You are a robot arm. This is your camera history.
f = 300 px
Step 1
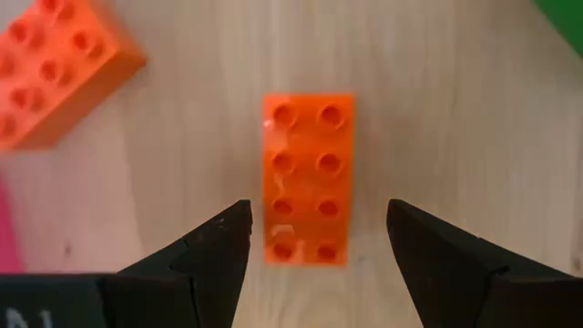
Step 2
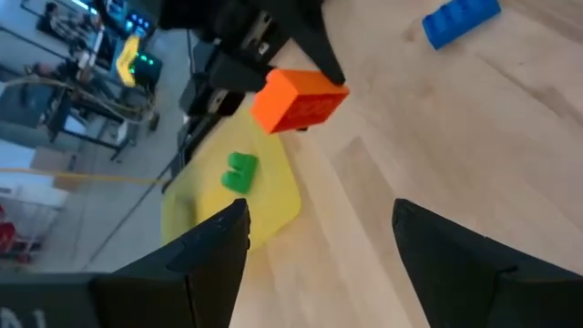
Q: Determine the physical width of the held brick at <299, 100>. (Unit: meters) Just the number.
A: 0.035
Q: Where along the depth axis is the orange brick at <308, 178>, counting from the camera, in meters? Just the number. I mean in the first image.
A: 0.103
